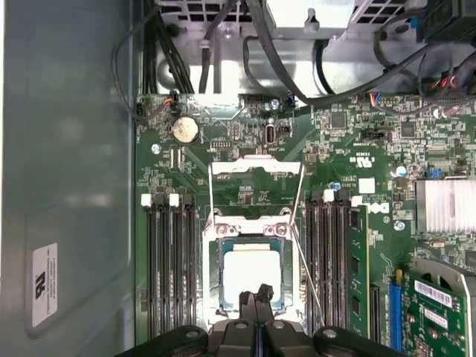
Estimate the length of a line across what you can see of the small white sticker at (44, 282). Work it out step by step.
Physical size ~ 3.0 cm
Edges: (44, 247), (44, 319)
Size in the image = 319 - 247 = 72 px
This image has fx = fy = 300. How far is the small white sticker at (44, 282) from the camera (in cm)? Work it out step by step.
Distance from the camera = focal length * physical size / size in the image = 300 * 3.0 / 72 = 12.5 cm
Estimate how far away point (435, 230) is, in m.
0.232
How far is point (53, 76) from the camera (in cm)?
13.0
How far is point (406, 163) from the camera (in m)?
0.242
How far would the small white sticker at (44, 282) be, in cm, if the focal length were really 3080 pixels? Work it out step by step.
Distance from the camera = focal length * physical size / size in the image = 3080 * 3.0 / 72 = 128.3 cm
